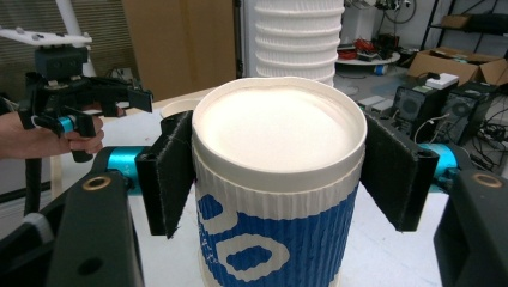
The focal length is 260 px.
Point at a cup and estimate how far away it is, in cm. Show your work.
Location: (279, 127)
Endpoints: (197, 182), (357, 182)
Apparent size = 357 - 197 = 160 px
True size ≈ 5.3 cm
Distance = focal length × true size / apparent size = 260 × 5.3 / 160 = 8.6 cm
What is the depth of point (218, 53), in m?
2.052
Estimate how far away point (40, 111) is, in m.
0.266
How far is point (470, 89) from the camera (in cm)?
145.2
